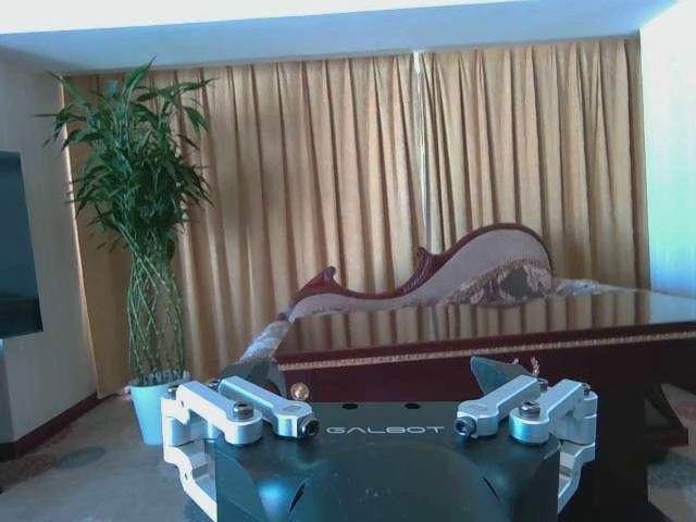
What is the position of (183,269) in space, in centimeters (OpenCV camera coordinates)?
(-120.6, 1.3, 308.8)

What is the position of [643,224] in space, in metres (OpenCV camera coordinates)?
(2.160, -0.316, 3.133)

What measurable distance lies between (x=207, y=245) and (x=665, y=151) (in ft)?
9.978

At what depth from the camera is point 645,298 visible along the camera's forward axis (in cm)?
130.4

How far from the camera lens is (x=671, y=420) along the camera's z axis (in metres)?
1.853

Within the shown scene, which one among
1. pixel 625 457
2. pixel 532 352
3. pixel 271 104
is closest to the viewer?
pixel 532 352

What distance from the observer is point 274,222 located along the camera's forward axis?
3112mm

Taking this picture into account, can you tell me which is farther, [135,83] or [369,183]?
[369,183]

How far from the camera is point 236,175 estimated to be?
307.2 cm

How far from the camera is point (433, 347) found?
1007 millimetres

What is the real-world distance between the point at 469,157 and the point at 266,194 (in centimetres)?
150.6

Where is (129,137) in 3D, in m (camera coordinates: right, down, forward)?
(-1.177, -0.695, 2.275)

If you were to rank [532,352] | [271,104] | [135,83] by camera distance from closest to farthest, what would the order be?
[532,352], [135,83], [271,104]

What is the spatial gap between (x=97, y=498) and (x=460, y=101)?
3.211m

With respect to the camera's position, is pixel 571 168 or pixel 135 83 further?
pixel 571 168

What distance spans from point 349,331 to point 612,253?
2848 mm

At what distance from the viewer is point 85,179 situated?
7.261 feet

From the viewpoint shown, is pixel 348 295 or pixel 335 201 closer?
pixel 348 295

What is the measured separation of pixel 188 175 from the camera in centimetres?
245.9

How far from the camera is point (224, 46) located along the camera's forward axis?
256.6 cm

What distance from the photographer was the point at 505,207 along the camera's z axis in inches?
124.84

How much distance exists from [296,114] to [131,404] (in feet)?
7.733

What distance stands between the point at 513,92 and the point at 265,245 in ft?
7.007
